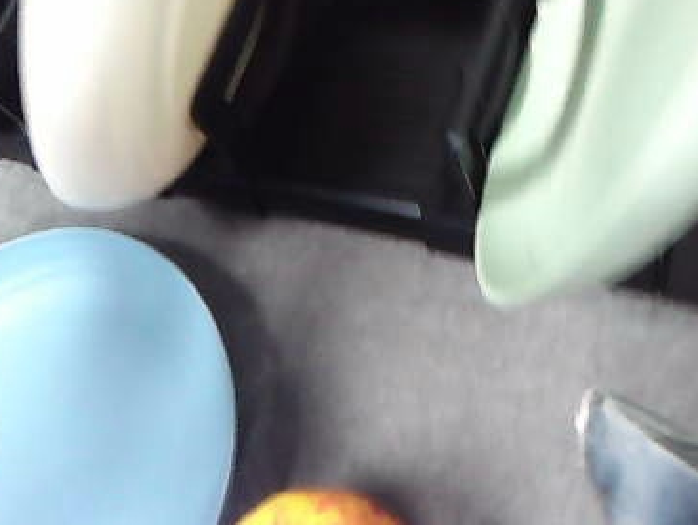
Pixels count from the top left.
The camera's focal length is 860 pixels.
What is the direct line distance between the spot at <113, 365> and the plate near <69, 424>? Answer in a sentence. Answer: The spot at <113, 365> and the plate near <69, 424> sit about 3.1cm from each other.
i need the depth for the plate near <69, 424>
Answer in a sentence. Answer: The distance from the camera to the plate near <69, 424> is 36.2cm.
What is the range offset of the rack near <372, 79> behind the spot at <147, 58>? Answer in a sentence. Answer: The additional distance from the camera to the rack near <372, 79>, beyond the spot at <147, 58>, is 12.3cm.
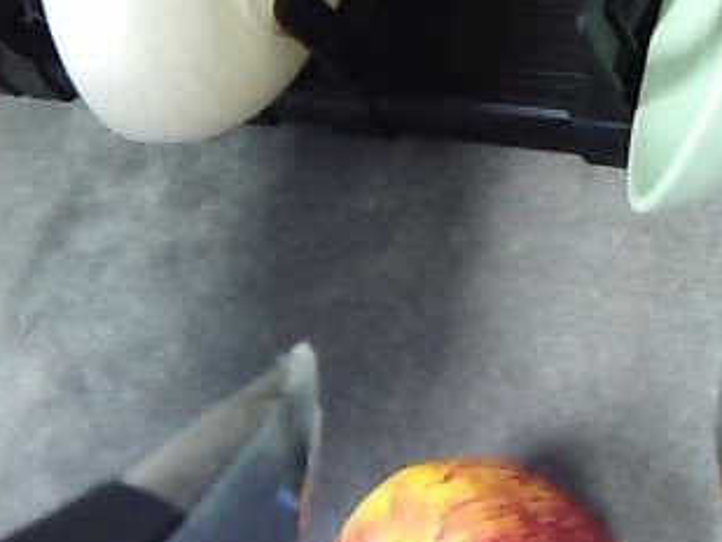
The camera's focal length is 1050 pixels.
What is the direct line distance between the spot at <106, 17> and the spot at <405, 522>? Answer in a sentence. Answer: The spot at <106, 17> and the spot at <405, 522> sit about 13.6cm from each other.
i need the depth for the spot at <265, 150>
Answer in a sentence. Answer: The distance from the camera to the spot at <265, 150> is 40.3cm.
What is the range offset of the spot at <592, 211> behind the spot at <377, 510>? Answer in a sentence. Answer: The additional distance from the camera to the spot at <592, 211>, beyond the spot at <377, 510>, is 6.2cm.
